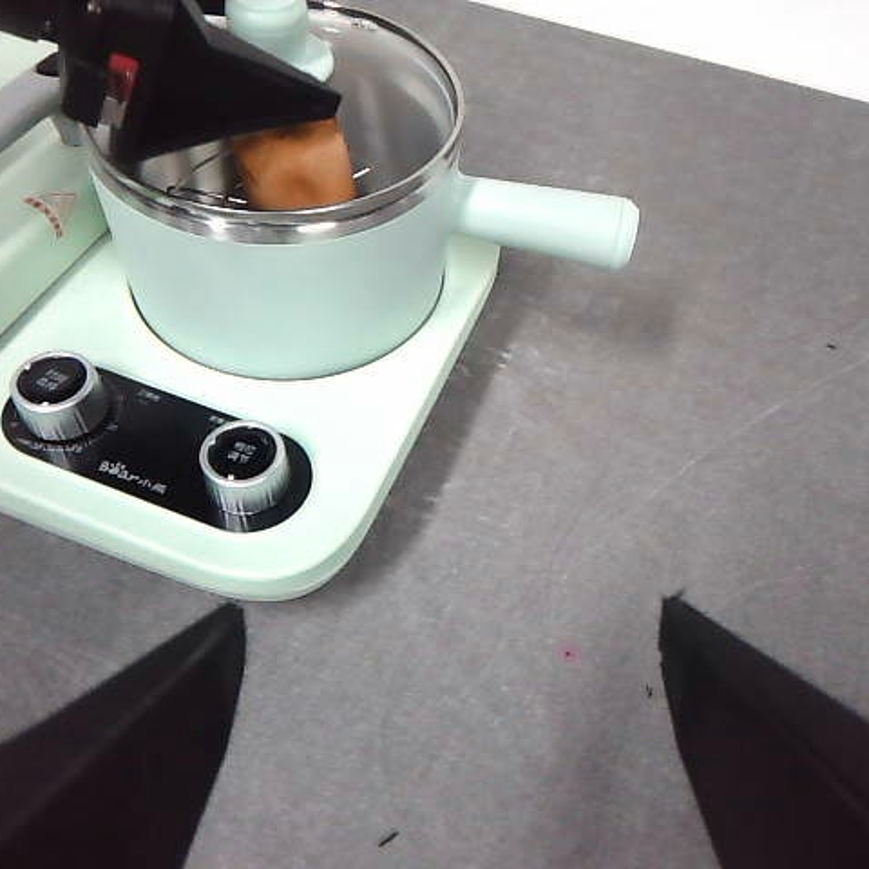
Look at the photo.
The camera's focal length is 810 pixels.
Distance from the jaw tips to the spot seen at (283, 274) along the approach axis in meters? Tell me briefly.
=> Still 0.210 m.
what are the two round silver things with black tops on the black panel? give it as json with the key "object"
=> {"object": "control knobs"}
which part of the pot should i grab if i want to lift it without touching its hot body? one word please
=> handle
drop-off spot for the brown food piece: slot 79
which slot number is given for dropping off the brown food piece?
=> slot 79
distance left right from fingers to the spot seen at (297, 162) in meters? Tell me briefly.
=> About 0.064 m left, I think.
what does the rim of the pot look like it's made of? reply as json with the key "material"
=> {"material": "metal"}
I'm aiming for the spot seen at (283, 274): left or right from here? Tell me briefly.
=> Left.
